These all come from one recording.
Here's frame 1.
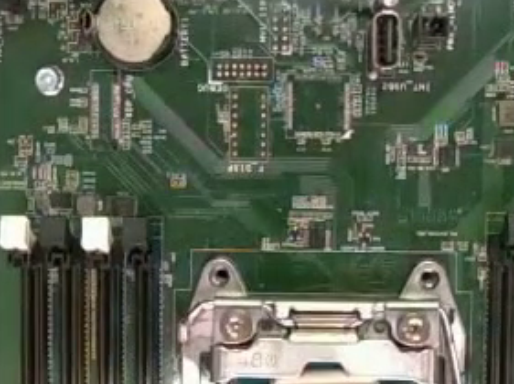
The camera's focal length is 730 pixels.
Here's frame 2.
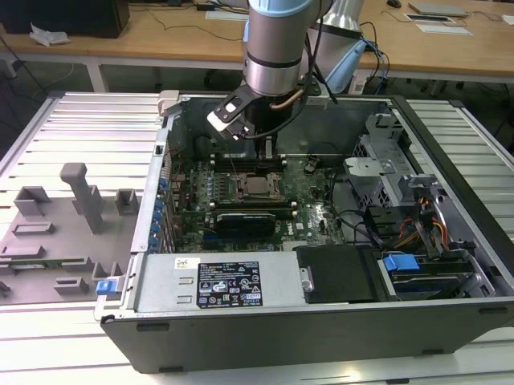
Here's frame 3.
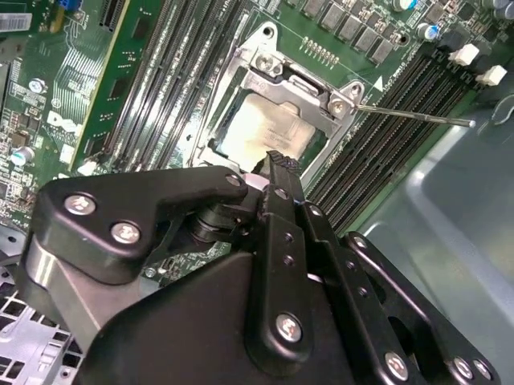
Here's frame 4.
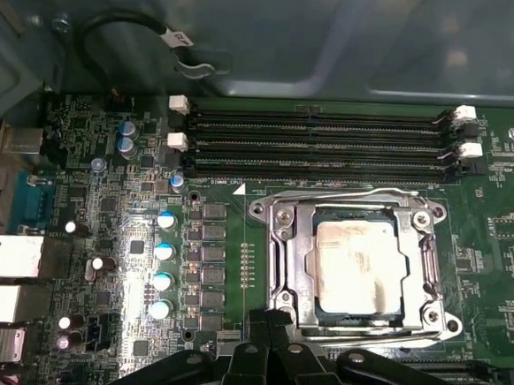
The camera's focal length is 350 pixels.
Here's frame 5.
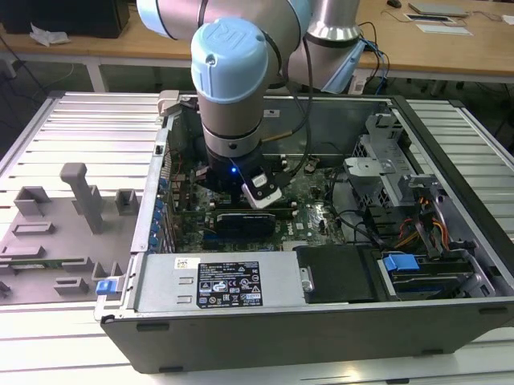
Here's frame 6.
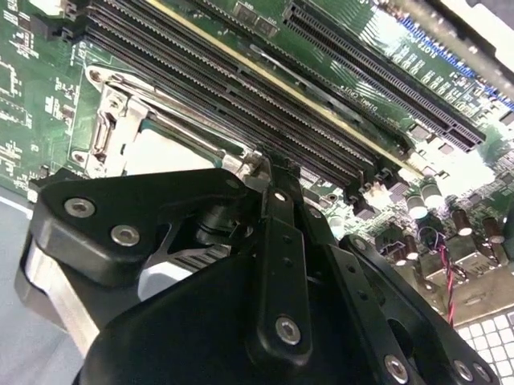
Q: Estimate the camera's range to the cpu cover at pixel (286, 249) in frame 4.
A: Estimated at 0.17 m.
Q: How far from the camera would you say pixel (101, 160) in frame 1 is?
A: About 0.20 m from the camera.
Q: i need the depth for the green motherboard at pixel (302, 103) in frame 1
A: The green motherboard at pixel (302, 103) in frame 1 sits about 0.19 m away.
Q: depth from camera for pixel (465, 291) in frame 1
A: Its depth is about 0.19 m.
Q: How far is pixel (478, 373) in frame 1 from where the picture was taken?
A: Depth: 0.19 m.
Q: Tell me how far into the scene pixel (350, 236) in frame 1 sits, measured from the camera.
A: Somewhere near 0.19 m.
